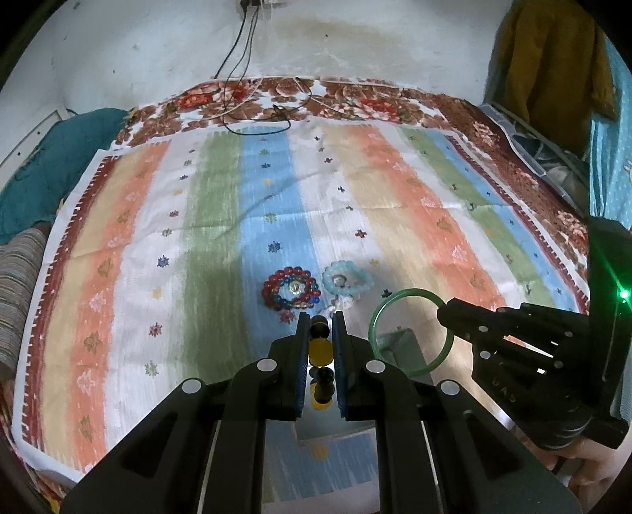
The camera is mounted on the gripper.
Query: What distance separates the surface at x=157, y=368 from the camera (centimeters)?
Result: 23.2 cm
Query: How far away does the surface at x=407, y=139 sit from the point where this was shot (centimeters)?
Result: 67.1 cm
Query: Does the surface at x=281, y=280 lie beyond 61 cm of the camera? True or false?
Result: False
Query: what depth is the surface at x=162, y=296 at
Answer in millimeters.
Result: 296 mm
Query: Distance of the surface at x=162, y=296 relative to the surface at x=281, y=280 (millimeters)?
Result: 181 mm
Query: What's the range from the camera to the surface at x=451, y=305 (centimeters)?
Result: 17.4 cm
